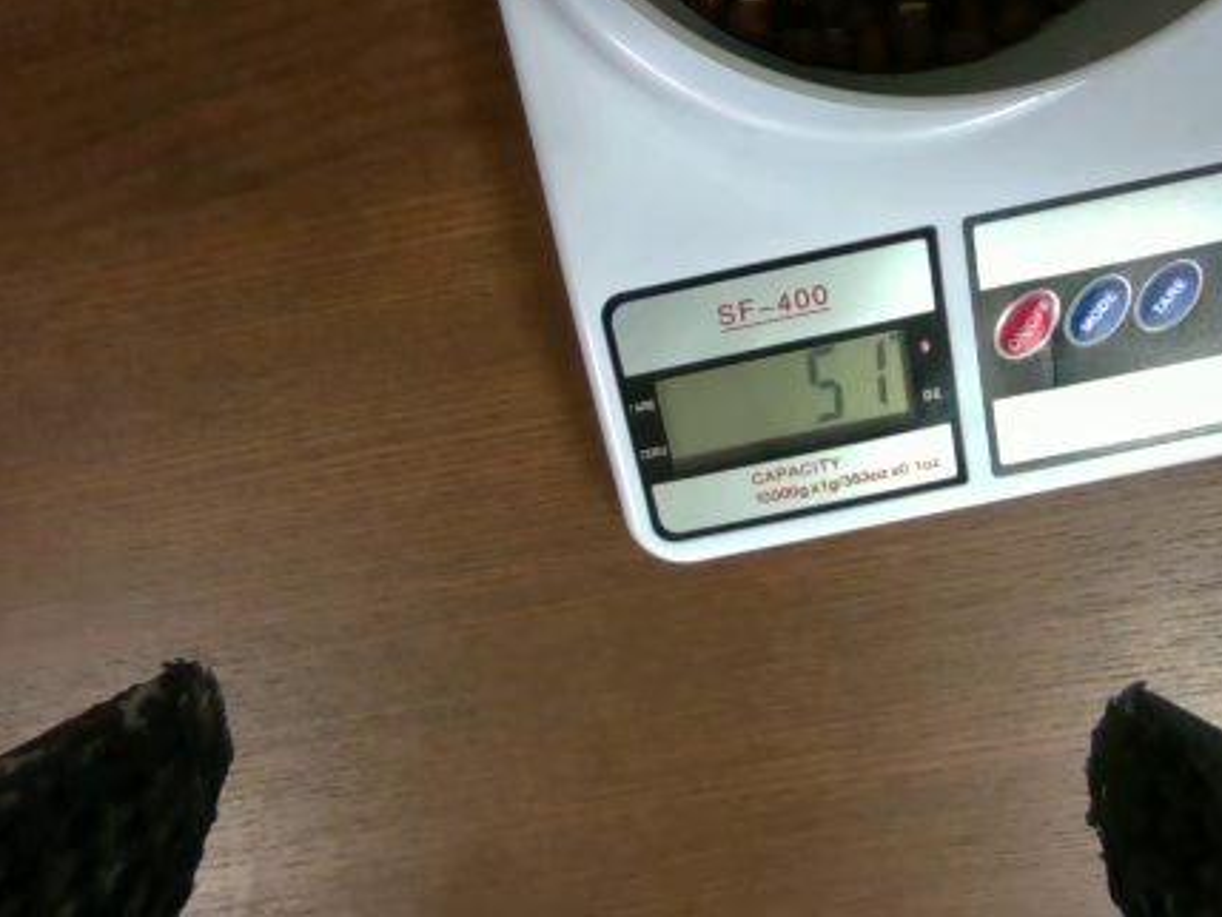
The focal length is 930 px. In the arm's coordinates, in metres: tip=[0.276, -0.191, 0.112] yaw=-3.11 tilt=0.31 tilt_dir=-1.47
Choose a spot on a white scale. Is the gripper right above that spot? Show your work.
White scale: pixel (944, 303)
Spot straight below the gripper: (683, 490)
Error right in the picture ≈ 0.053 m
Error up in the picture ≈ 0.041 m
Picture right, in the arm's axes = (cos(yaw), sin(yaw)) = (cos(-3.11), sin(-3.11)) = (-1.000, -0.032)
Picture up, in the arm's axes = (-sin(yaw), cos(yaw)) = (0.032, -1.000)
Move = error right · picture right + error up · picture up = 0.053 · (-1.000, -0.032) + 0.041 · (0.032, -1.000) = (-0.052, -0.043) m
Target = tip + move = (0.276, -0.191) + (-0.052, -0.043) = (0.224, -0.234) m
Distance to move = √((-0.052)² + (-0.043)²) = 0.067 m
Lined up (within 0.02 m)? 0.067 ≥ 0.02, so no
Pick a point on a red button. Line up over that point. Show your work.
Red button: pixel (1032, 317)
Spot straight below the gripper: (683, 490)
Error right in the picture ≈ 0.071 m
Error up in the picture ≈ 0.038 m
Picture right, in the arm's axes = (cos(yaw), sin(yaw)) = (cos(-3.11), sin(-3.11)) = (-1.000, -0.032)
Picture up, in the arm's axes = (-sin(yaw), cos(yaw)) = (0.032, -1.000)
Move = error right · picture right + error up · picture up = 0.071 · (-1.000, -0.032) + 0.038 · (0.032, -1.000) = (-0.070, -0.040) m
Target = tip + move = (0.276, -0.191) + (-0.070, -0.040) = (0.206, -0.231) m
Distance to move = √((-0.070)² + (-0.040)²) = 0.081 m
Lined up before moving (within 0.02 m)? 0.081 ≥ 0.02, so no
